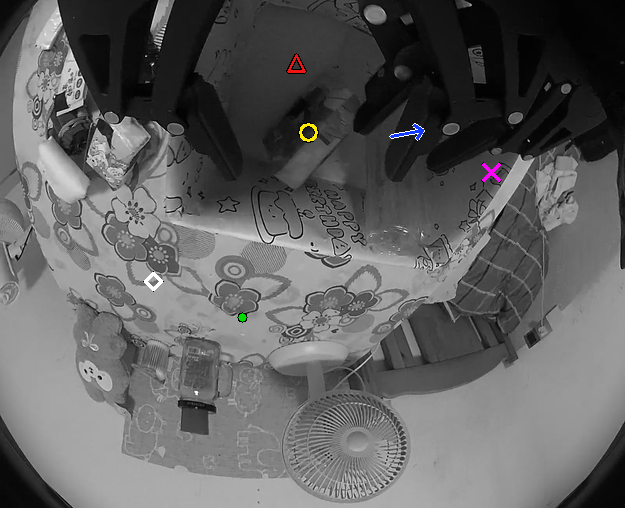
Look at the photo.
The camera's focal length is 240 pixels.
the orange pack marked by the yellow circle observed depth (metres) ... 0.137
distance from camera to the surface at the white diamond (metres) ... 0.284
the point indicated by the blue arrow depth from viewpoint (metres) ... 0.072
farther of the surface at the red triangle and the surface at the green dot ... surface at the green dot
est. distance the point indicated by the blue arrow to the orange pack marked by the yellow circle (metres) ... 0.082
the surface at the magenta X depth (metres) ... 0.131
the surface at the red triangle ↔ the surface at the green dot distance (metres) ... 0.351
